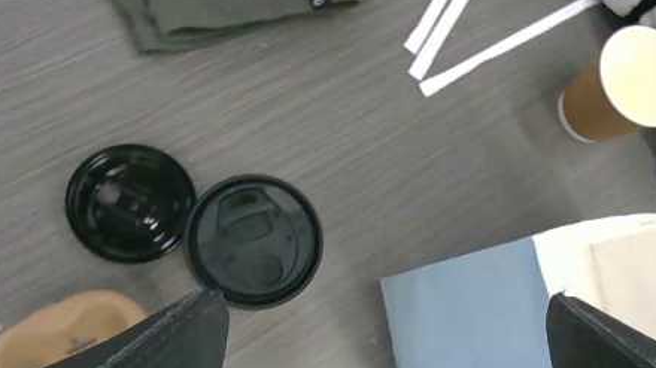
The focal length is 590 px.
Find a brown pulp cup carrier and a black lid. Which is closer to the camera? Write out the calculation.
Brown pulp cup carrier: pixel (85, 319), depth ≈ 39.9 cm
Black lid: pixel (131, 195), depth ≈ 44.3 cm
Compare the depths: 39.9 < 44.3
Answer: brown pulp cup carrier
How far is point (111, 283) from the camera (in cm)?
43.7
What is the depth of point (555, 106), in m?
0.565
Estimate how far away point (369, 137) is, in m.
0.509
